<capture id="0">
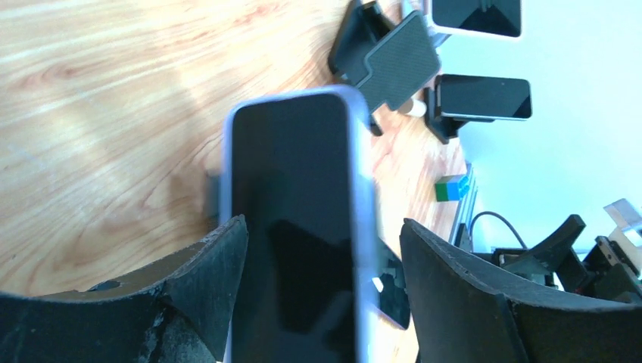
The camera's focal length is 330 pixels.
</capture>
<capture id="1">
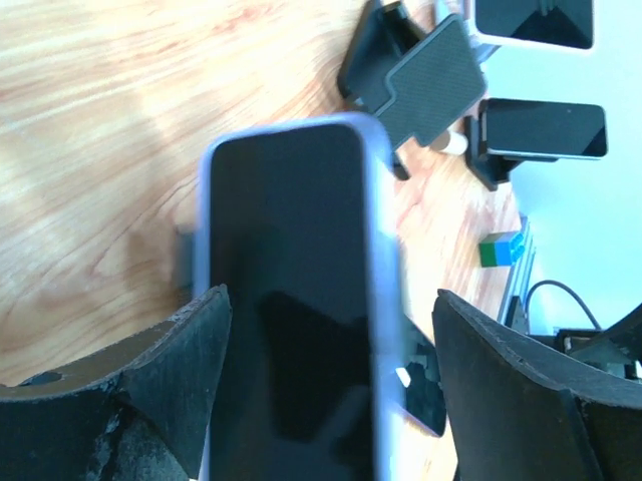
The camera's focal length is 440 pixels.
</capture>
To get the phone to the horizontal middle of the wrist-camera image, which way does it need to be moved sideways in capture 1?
Left

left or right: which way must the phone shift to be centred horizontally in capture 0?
Left

